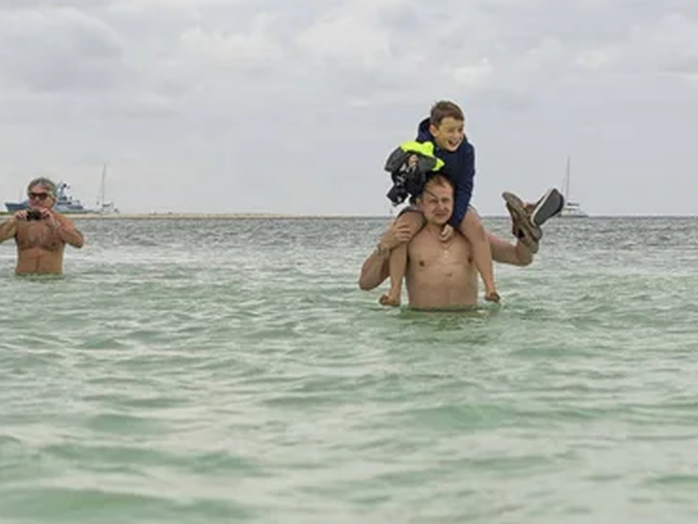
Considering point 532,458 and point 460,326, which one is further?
point 460,326

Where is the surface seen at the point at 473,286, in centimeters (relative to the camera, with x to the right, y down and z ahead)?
(94, 19, 999)

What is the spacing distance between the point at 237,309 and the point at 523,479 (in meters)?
7.10

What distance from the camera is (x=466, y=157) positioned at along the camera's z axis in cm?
918

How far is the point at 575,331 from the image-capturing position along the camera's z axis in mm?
8916

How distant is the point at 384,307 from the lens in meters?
10.6

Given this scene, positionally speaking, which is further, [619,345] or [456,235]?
[456,235]

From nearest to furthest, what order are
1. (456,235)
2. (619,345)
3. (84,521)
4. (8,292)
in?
(84,521), (619,345), (456,235), (8,292)

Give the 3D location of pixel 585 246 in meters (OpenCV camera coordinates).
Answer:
(6.65, -0.43, 37.10)

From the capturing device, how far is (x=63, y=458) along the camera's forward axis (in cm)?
457

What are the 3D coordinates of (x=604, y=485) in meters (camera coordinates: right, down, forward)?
(0.81, 0.71, 4.20)

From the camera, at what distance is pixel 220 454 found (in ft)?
15.3

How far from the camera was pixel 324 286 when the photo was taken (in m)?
14.7

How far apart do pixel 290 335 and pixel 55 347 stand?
5.33 ft

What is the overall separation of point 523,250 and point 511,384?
381 centimetres

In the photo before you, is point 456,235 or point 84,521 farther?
point 456,235

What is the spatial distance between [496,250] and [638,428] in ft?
16.8

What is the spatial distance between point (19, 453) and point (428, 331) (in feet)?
14.2

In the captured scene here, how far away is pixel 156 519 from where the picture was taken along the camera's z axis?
12.4ft

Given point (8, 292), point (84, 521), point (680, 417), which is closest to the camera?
point (84, 521)

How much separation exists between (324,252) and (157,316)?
21.5m

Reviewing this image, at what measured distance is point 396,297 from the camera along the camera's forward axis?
10.1 metres

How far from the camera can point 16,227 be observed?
14181 millimetres
